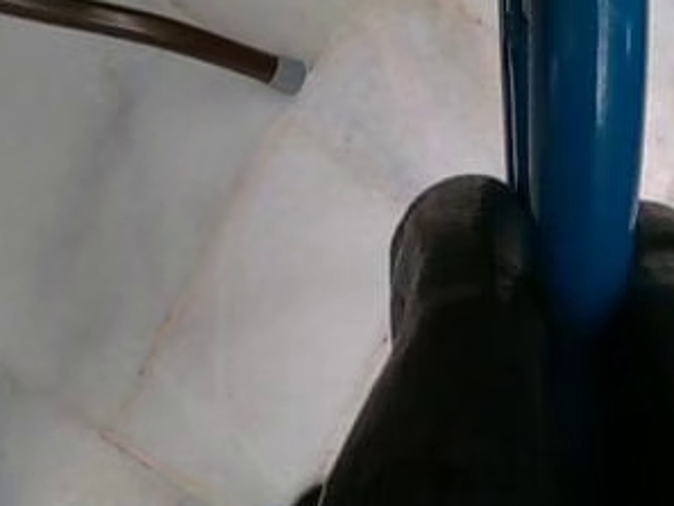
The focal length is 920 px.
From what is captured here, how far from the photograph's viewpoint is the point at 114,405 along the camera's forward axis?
2.142 ft

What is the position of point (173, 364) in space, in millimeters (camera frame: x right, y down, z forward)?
(-112, 77, 654)

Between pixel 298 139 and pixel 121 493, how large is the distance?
10.87 inches

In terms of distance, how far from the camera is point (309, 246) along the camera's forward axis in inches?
25.96

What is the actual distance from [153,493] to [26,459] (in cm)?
9.1

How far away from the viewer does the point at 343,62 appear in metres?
0.674

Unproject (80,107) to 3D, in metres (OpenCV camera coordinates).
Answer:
(-0.183, -0.106, 0.677)

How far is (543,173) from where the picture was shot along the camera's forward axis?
0.235 feet

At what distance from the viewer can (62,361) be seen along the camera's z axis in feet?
2.160

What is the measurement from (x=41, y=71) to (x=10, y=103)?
0.106 ft

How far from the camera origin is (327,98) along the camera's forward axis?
67.1 cm

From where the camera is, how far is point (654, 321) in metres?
0.067

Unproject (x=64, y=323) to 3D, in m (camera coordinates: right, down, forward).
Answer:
(-0.189, 0.049, 0.661)

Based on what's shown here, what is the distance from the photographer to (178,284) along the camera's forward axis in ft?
2.166

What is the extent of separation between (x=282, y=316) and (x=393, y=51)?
0.211 metres

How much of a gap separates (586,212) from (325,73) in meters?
0.617

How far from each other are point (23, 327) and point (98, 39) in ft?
0.702

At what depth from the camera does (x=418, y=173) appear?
2.178ft
